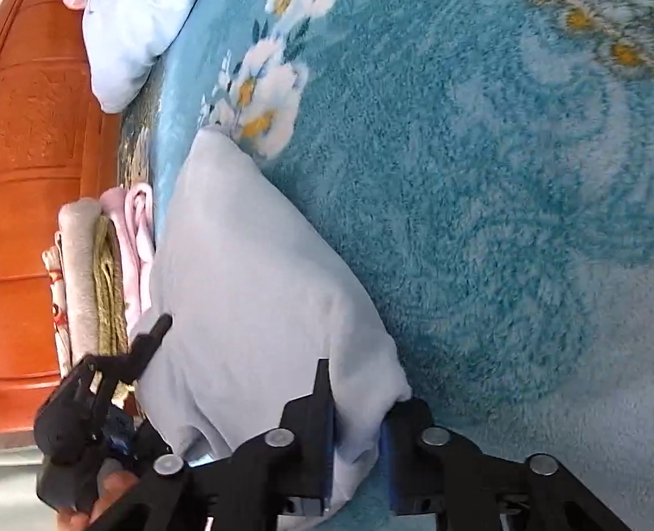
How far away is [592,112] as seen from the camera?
0.063 metres

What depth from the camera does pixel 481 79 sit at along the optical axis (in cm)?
9.0

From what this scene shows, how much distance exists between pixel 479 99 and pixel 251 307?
120 mm

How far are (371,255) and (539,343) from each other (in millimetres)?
70

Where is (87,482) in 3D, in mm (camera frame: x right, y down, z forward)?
(-159, 137, 158)

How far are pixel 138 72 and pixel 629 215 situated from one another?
2.290 feet

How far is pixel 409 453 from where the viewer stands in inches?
3.01

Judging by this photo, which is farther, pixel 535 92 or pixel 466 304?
pixel 466 304

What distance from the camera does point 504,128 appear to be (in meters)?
0.085

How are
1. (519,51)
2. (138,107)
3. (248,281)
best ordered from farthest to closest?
(138,107) > (248,281) > (519,51)

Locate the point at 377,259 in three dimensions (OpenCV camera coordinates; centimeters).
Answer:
(1.9, -0.2, 13.1)

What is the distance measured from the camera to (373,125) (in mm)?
129

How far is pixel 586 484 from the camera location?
0.065 m

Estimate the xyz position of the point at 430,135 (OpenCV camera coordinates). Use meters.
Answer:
(0.033, -0.043, 0.108)

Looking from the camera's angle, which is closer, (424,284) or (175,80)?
(424,284)

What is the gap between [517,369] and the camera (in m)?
0.086

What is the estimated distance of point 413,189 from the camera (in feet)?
0.379

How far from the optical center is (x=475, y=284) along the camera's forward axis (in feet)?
0.319

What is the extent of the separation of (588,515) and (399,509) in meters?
0.043

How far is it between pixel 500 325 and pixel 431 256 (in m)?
0.032

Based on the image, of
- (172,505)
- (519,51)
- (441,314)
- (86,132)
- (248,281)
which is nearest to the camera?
(172,505)
